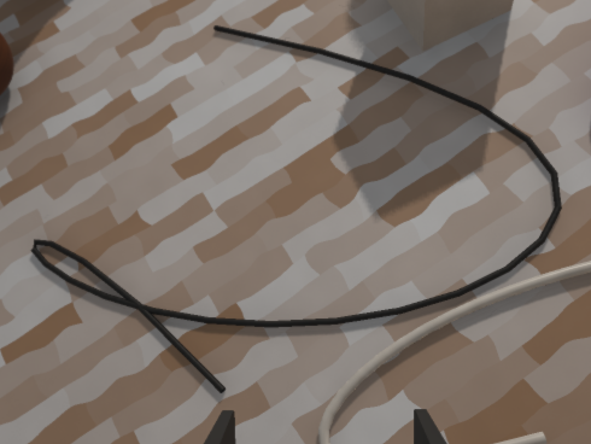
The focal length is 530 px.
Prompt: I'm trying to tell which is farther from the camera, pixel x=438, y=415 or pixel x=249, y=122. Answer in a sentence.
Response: Of pixel x=438, y=415 and pixel x=249, y=122, the one sitting further away is pixel x=249, y=122.

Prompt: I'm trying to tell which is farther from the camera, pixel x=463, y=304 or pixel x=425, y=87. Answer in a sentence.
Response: Of pixel x=463, y=304 and pixel x=425, y=87, the one sitting further away is pixel x=425, y=87.

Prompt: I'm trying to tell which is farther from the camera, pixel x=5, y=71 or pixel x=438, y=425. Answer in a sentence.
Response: Of pixel x=5, y=71 and pixel x=438, y=425, the one sitting further away is pixel x=5, y=71.

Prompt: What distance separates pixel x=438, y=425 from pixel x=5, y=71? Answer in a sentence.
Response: The Euclidean distance from pixel x=438, y=425 to pixel x=5, y=71 measures 12.9 inches.

